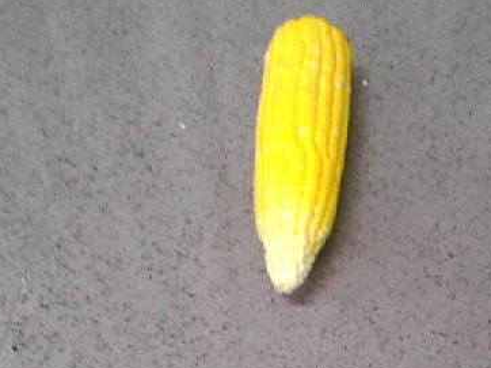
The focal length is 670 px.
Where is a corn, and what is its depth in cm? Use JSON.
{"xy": [301, 125], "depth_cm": 34.4}
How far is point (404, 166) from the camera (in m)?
0.388
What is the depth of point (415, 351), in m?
0.316
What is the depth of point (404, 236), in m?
0.356
